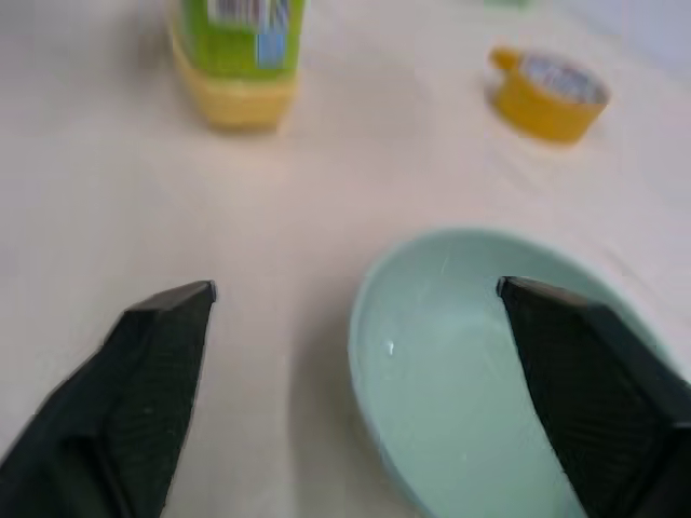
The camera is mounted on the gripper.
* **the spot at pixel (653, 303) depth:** 26 cm
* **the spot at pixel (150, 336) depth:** 7 cm
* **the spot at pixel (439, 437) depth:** 17 cm
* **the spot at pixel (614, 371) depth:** 6 cm
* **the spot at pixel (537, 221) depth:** 29 cm
